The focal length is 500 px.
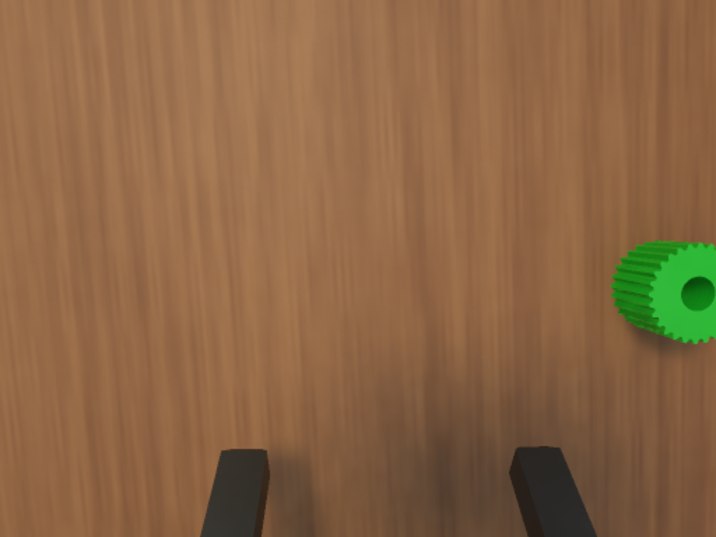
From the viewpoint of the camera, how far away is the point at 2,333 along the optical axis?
0.131 meters

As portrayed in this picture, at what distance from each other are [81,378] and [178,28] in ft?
0.310

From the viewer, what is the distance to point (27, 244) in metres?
0.129

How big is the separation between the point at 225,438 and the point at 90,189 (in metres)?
0.075

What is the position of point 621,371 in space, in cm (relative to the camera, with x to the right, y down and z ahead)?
(7.4, 2.9, 13.9)

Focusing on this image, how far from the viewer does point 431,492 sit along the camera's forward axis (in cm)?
14.0

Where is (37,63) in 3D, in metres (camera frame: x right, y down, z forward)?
(-0.081, -0.052, 0.125)

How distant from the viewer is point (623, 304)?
133 millimetres

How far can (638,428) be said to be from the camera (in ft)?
0.462

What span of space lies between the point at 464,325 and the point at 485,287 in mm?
12

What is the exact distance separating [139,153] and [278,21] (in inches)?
1.94

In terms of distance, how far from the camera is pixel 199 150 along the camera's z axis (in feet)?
0.423

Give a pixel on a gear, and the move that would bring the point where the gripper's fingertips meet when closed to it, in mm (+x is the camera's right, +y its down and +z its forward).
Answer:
[660,287], offset (65, -39, 5)

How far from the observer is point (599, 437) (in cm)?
14.1

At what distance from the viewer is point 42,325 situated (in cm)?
13.1
